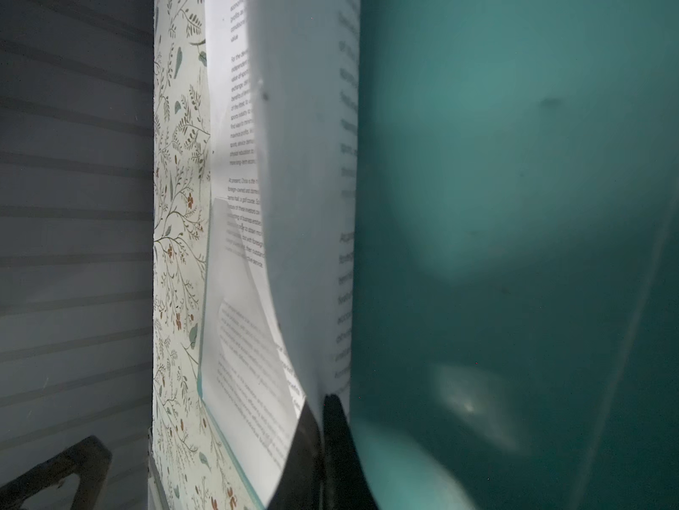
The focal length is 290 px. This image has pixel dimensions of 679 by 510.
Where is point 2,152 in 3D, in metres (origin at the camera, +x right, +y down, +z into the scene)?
(-0.382, -0.109, 0.299)

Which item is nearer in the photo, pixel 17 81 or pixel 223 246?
pixel 223 246

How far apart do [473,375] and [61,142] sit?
484 mm

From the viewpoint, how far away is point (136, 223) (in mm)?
401

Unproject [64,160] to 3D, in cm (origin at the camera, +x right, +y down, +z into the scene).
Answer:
(-34.5, -11.1, 33.6)

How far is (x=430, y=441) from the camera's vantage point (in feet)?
0.303

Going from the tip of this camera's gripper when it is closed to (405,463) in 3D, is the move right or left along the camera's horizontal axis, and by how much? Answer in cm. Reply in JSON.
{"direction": "right", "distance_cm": 2.9}

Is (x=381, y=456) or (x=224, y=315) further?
(x=224, y=315)

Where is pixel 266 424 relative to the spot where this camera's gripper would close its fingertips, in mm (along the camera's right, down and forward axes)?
(-37, 45, 74)

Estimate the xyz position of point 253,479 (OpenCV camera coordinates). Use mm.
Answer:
(-55, 134, 183)

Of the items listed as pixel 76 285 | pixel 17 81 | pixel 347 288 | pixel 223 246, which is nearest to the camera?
pixel 347 288

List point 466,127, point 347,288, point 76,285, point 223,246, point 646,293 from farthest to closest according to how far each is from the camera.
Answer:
point 76,285
point 223,246
point 347,288
point 466,127
point 646,293

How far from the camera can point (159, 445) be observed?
0.390 m

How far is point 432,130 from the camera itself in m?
0.086

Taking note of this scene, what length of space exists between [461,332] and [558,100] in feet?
0.188

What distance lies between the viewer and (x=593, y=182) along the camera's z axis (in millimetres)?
62

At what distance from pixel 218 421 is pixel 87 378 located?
31.6 cm

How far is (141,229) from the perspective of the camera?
40.5cm

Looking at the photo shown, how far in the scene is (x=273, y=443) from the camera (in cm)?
16.3

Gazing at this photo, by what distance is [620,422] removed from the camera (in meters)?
0.062

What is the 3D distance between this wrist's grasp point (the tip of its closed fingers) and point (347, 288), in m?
0.040

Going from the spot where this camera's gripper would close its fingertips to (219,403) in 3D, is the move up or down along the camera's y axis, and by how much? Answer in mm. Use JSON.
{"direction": "down", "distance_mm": 62}

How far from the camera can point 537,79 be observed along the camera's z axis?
67 millimetres

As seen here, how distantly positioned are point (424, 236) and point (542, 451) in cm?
5.7

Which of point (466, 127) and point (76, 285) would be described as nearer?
point (466, 127)

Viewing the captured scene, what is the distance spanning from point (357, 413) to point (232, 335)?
11.9 cm

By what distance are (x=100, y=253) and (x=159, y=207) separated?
12.0cm
